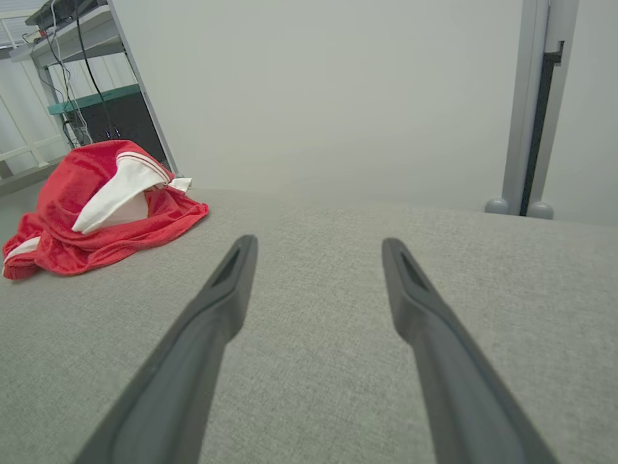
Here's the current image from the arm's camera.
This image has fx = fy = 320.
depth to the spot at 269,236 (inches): 14
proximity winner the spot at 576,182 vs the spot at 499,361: spot at 499,361
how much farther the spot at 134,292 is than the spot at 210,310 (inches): 9
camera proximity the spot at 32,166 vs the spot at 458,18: spot at 458,18
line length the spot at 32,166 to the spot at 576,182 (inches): 128
